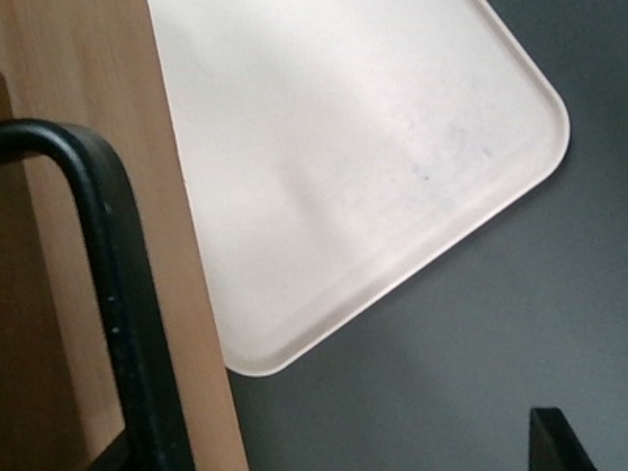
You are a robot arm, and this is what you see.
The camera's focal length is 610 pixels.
### Distance of the black handle at (124, 291) from the lens?
Approx. 12.1 cm

### Tell me the distance from the camera to point (105, 370).
Approx. 17.1 cm

### Give me the depth of point (508, 409).
Approx. 37.0 cm

